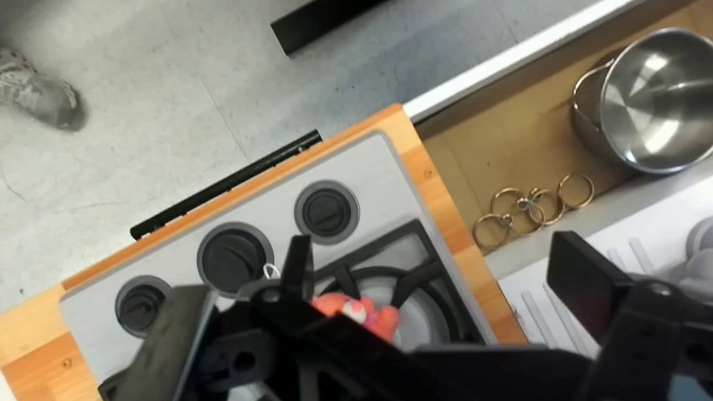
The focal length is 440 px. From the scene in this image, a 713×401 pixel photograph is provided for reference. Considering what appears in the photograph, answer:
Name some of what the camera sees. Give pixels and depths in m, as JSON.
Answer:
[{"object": "pink doll", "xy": [385, 322], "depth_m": 0.295}]

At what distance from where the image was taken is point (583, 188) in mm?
422

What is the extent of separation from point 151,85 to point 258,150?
274mm

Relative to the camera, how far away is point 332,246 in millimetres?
329

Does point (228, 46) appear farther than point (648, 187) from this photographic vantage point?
Yes

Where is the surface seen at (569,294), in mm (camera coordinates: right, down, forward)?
(67, 30, 137)

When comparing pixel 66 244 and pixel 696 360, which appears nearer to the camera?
pixel 696 360

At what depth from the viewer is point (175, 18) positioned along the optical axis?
0.947 meters

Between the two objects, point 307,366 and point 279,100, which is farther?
point 279,100

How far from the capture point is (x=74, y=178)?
966mm

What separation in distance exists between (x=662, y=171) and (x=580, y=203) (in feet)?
0.236

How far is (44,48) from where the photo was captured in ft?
3.169

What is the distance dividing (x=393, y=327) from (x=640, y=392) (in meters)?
0.237

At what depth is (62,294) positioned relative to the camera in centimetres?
35.9

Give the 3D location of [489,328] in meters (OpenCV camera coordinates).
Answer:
(0.102, 0.098, 0.334)

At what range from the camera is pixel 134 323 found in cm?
33.0

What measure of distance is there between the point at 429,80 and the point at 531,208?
1.830ft

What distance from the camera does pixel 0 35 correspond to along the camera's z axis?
0.971 meters
